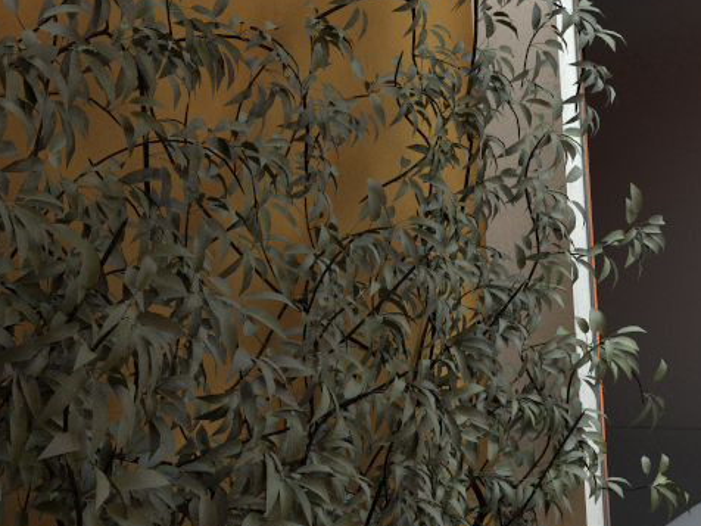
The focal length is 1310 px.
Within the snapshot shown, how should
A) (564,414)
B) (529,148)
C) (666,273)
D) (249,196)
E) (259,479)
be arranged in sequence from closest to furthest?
(259,479)
(249,196)
(564,414)
(529,148)
(666,273)

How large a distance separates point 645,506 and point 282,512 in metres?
5.19

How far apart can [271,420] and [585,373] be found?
1.66 metres

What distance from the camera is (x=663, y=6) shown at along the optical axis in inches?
256

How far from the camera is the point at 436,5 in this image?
3388mm

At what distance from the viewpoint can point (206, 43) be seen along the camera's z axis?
220 centimetres

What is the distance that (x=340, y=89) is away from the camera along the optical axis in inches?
118

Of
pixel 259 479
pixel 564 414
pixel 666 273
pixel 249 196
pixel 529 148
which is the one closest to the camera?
pixel 259 479

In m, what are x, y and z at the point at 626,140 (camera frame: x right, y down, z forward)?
(1.43, -0.63, 6.66)

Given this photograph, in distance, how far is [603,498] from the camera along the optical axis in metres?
3.56

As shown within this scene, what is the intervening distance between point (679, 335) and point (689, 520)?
224 cm

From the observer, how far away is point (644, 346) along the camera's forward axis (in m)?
6.68

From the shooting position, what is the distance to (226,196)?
6.95ft

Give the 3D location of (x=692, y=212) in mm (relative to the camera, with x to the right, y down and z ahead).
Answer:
(1728, -252, 6492)

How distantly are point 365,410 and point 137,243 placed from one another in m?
0.53

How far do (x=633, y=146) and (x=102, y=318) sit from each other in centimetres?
511

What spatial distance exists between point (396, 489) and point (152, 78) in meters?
0.77

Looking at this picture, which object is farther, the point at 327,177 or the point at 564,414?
the point at 564,414

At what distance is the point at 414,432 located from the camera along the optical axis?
2243 millimetres

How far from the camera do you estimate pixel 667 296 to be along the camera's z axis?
6.59 metres

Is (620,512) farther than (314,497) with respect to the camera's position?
Yes

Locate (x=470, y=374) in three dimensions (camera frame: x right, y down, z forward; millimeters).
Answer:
(271, 252, 2934)

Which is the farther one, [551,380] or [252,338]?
[551,380]
